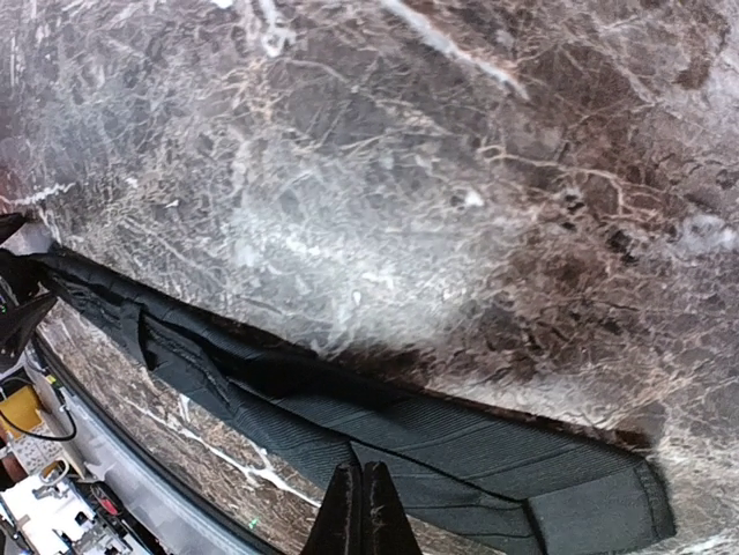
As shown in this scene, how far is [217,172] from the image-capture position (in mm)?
120

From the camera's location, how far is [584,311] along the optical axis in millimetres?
83

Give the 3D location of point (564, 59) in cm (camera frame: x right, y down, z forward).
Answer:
(4.1, -4.4, 6.4)

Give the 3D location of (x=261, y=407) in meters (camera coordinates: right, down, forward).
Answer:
(-0.040, 0.053, 0.154)

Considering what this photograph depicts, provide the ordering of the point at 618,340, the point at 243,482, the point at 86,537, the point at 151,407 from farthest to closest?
the point at 86,537 > the point at 151,407 > the point at 243,482 > the point at 618,340

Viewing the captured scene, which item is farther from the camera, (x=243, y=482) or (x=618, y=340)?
(x=243, y=482)

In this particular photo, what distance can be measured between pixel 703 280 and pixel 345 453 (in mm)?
129

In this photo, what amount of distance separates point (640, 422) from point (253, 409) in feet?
0.468

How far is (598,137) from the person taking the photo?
6.7 centimetres

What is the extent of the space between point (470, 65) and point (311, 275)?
2.91 inches

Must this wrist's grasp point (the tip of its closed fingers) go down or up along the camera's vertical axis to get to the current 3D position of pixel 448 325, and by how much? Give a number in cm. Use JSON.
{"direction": "up", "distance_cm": 3.9}

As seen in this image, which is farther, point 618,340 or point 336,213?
point 336,213

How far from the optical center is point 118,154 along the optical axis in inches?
5.71

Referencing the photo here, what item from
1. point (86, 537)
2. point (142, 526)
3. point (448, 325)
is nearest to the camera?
point (448, 325)

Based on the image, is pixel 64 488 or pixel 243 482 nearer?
pixel 243 482

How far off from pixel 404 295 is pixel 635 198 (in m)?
0.063

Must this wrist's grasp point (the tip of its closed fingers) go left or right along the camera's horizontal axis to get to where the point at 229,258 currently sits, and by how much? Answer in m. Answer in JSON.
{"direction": "left", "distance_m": 0.046}

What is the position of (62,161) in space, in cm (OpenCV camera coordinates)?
(-17.1, -6.7, 17.7)

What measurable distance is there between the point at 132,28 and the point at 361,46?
4.00 inches

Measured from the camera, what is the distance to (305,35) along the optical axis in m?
0.087

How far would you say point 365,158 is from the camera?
9.5 cm

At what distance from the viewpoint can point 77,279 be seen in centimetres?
21.4

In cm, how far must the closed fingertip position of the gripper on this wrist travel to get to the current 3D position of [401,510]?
2.6

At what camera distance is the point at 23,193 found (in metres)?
0.237

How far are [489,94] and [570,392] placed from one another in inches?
3.04

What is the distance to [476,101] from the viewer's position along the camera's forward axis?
0.076 meters

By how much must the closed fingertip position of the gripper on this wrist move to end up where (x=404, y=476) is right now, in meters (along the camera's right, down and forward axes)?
(0.017, 0.021, 0.039)
